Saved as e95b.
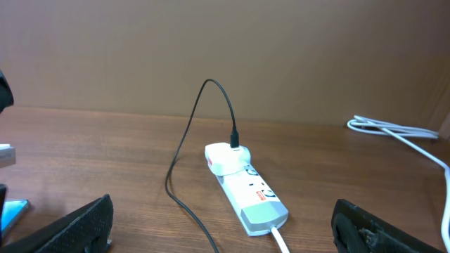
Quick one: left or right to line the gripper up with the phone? left
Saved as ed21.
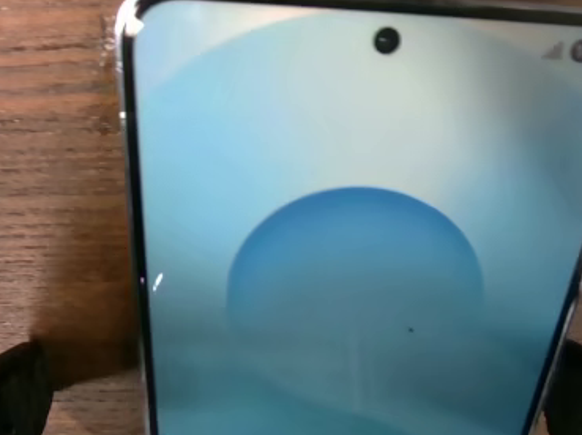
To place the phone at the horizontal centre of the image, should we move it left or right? left
